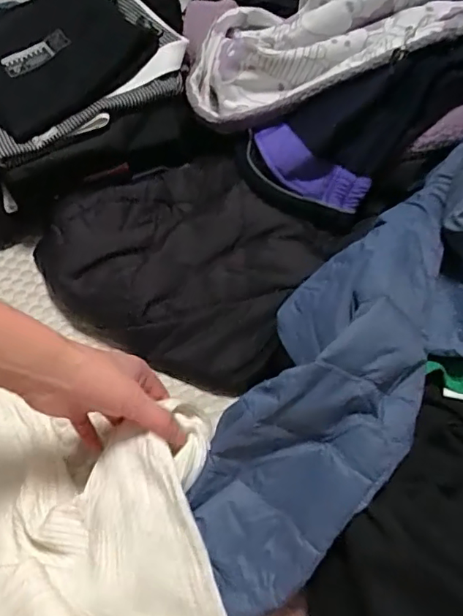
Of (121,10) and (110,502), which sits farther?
(121,10)

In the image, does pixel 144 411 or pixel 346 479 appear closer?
pixel 346 479

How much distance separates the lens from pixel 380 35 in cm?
55.4

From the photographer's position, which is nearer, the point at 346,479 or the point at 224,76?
the point at 346,479

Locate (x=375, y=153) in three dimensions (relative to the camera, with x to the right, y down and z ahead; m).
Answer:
(0.145, -0.157, 0.534)

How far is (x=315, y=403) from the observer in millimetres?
359

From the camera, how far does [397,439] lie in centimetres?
36.4

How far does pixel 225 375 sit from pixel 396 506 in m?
0.211

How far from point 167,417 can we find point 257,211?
25.2cm

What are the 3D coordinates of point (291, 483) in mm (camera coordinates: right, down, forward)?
(40, 118, 379)

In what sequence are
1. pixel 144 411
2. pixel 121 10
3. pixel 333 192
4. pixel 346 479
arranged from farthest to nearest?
pixel 121 10 > pixel 333 192 > pixel 144 411 > pixel 346 479

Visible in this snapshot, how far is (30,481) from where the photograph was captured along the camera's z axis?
463mm

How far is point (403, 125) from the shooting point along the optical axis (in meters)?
0.527

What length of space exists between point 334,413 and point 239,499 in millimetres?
94

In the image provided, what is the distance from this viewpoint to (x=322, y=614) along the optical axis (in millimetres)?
363

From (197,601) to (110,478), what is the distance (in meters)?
0.100

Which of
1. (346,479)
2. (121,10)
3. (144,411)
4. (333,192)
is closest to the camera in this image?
(346,479)

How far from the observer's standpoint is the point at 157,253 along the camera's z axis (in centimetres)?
55.7

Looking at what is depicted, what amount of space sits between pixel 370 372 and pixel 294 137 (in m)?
0.283

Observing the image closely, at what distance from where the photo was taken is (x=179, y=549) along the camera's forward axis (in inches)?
15.02

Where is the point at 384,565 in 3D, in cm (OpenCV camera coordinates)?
(9.2, 15.5, 34.7)

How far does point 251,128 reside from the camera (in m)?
0.588

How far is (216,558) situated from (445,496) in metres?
0.160
